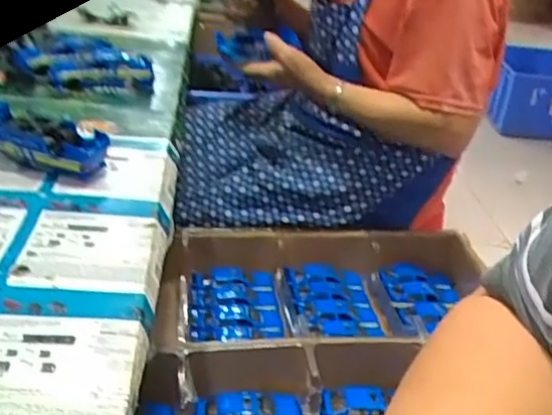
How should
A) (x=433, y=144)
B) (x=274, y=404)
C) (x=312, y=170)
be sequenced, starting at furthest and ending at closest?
(x=312, y=170) > (x=433, y=144) > (x=274, y=404)

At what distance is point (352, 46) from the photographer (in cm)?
123.1

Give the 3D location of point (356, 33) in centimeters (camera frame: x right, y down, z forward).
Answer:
(15.1, -32.5, 123.2)

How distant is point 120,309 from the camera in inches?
18.74

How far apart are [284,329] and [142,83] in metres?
0.436

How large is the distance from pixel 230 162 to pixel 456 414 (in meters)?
1.130

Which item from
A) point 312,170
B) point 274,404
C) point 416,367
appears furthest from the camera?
point 312,170

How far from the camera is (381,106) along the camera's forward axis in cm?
104.9

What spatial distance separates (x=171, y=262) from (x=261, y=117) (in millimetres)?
485

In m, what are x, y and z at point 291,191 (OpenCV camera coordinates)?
(0.027, -0.028, 1.164)

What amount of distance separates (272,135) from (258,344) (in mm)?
637

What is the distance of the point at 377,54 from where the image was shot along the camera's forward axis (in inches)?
45.74

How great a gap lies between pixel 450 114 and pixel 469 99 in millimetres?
34

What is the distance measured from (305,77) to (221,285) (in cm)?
39.3

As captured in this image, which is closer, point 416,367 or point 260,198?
point 416,367

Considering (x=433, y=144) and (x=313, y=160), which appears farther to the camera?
(x=313, y=160)

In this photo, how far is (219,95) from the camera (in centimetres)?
175.3

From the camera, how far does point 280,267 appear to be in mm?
1127

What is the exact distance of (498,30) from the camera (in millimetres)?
1088

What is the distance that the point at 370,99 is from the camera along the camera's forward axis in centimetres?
106.1

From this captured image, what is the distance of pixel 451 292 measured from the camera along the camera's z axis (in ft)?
3.491

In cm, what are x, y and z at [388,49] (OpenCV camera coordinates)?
(19.5, -27.3, 113.9)
